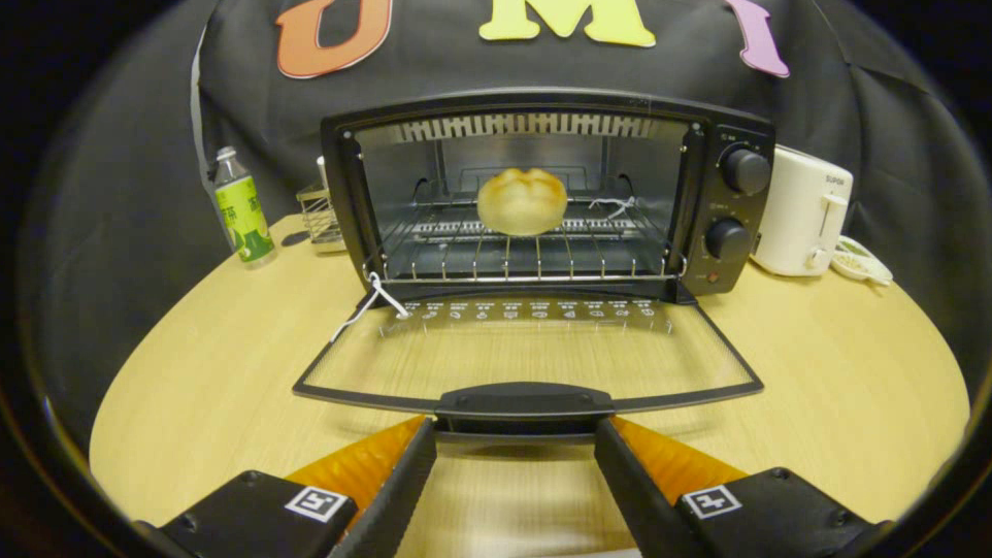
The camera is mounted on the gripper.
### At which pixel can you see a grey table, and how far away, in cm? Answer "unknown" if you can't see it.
unknown

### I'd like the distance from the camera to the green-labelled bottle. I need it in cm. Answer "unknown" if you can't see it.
32.1

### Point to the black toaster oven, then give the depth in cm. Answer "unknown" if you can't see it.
(726, 203), 20.6 cm

